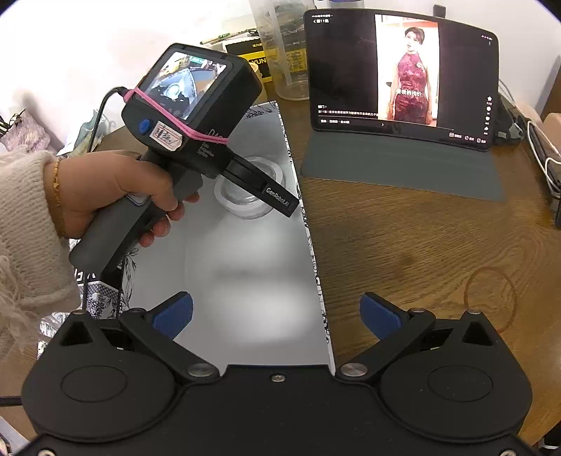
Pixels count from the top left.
lens-to-box at x=245, y=281 distance: 271 mm
distance from the box at x=245, y=281 to point x=450, y=220: 243 mm
nearer to lens (point x=248, y=131 / point x=279, y=70): point x=248, y=131
point x=220, y=197 distance from viewpoint: 302 mm
point x=450, y=220 observed depth: 254 mm
estimated depth of point x=311, y=50: 297 mm
closest between point x=202, y=266 and point x=81, y=81: point x=202, y=266
